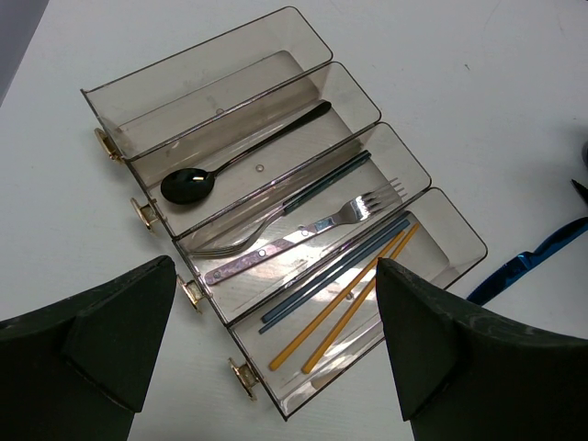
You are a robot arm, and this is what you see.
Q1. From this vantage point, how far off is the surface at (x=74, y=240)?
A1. approximately 13.2 inches

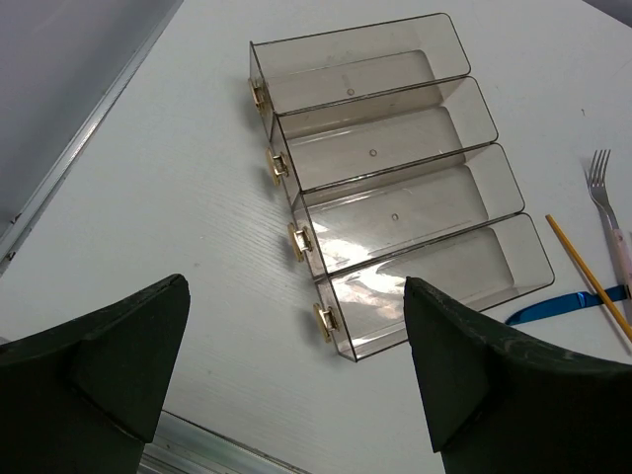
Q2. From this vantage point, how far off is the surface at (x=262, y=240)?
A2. approximately 16.0 inches

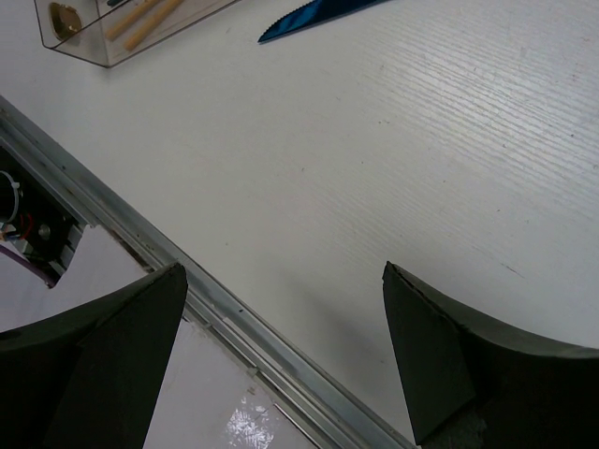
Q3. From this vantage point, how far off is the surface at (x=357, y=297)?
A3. approximately 11.7 inches

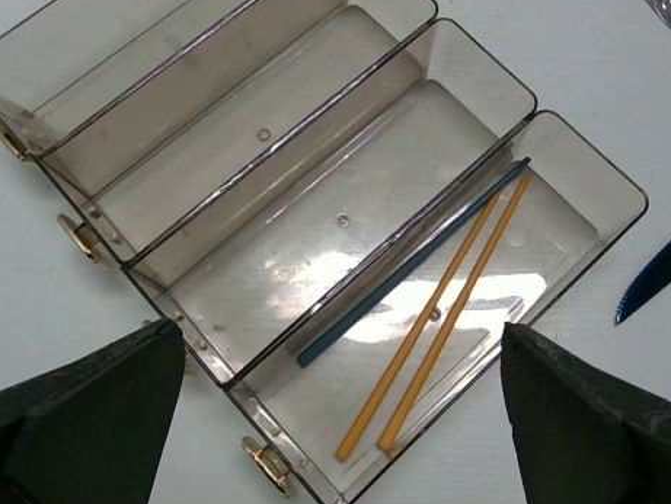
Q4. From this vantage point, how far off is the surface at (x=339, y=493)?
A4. approximately 12.2 inches

